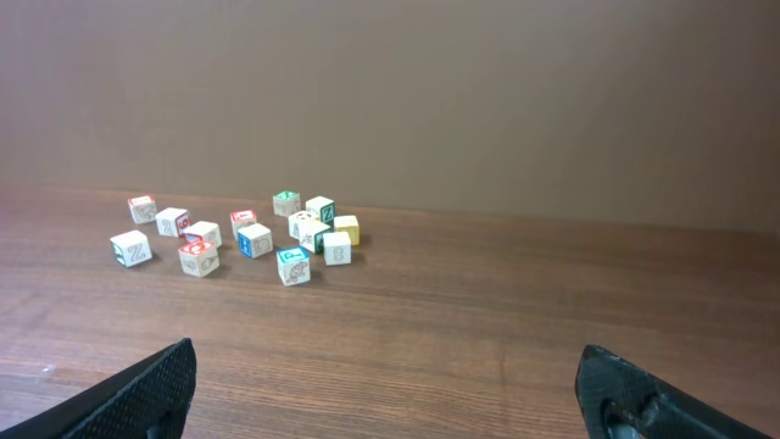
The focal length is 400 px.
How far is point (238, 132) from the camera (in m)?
0.62
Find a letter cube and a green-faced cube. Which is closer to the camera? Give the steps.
Letter cube: pixel (294, 262), depth ≈ 42.7 cm
Green-faced cube: pixel (321, 205), depth ≈ 55.2 cm
Comparison: 42.7 < 55.2
Closer to the camera: letter cube
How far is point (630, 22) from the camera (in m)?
0.50
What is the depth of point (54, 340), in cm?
34.6
